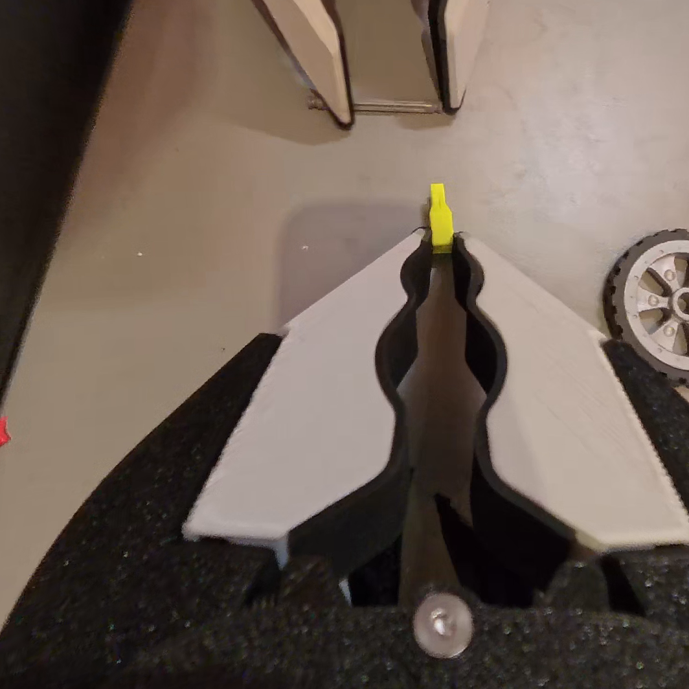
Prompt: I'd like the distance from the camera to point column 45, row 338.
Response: Approximately 16.1 cm

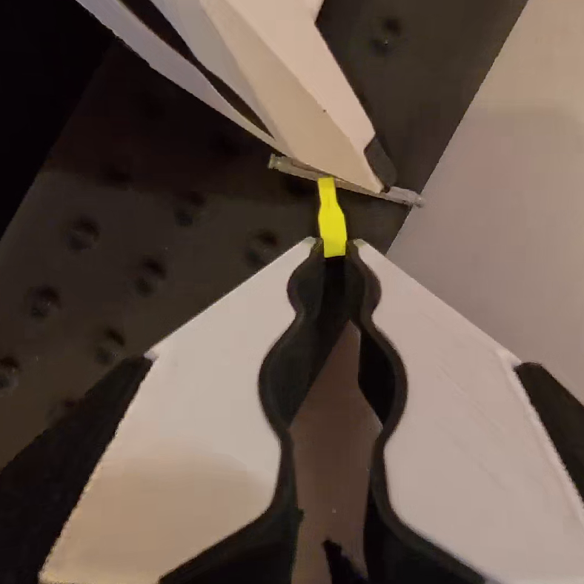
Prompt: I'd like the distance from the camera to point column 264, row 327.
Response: Approximately 10.2 cm

